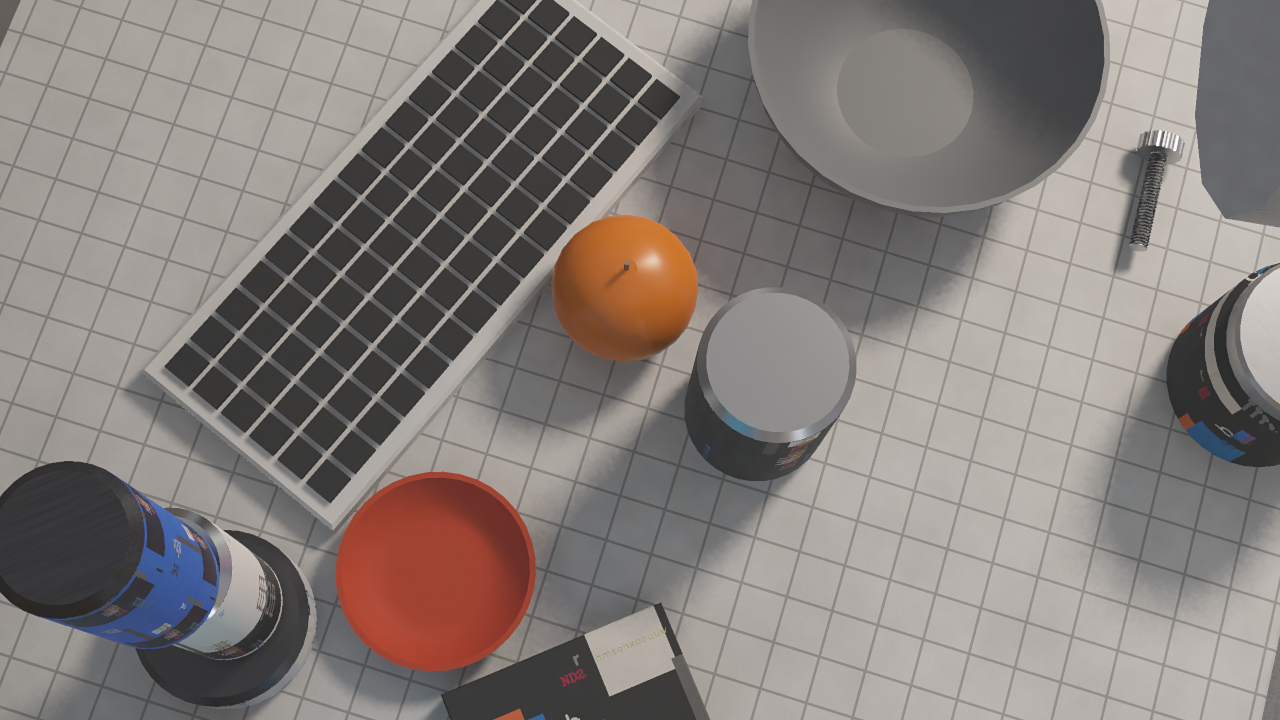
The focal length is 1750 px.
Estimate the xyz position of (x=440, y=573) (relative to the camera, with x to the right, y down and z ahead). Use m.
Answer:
(-0.100, 0.107, 0.880)

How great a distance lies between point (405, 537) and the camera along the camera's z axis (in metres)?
0.883

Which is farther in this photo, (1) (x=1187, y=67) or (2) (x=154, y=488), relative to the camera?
(1) (x=1187, y=67)

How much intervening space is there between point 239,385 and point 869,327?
32.8 centimetres

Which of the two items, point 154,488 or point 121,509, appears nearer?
point 121,509

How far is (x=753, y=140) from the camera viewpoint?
3.102ft

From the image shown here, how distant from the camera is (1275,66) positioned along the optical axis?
0.316 meters

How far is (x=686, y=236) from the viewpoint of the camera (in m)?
0.931

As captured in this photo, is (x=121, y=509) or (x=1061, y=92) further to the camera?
(x=1061, y=92)

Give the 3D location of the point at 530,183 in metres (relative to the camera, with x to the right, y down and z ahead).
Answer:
(-0.057, -0.093, 0.917)

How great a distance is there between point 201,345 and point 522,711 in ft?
0.813

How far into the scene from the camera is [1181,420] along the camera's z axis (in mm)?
906

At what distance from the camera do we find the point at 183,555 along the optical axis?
25.34 inches

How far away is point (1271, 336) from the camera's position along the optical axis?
82.7 cm

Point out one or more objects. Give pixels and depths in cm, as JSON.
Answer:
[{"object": "bowl", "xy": [930, 94], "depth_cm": 95.1}, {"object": "can", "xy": [103, 557], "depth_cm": 57.9}]

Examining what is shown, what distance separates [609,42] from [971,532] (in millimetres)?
323

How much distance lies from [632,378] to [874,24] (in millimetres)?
239

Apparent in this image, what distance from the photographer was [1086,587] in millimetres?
893
